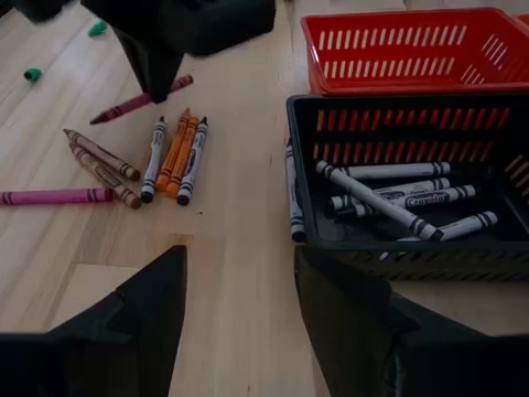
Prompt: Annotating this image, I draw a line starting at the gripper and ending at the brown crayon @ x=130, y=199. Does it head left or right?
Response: Left

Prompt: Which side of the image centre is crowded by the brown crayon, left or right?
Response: Left

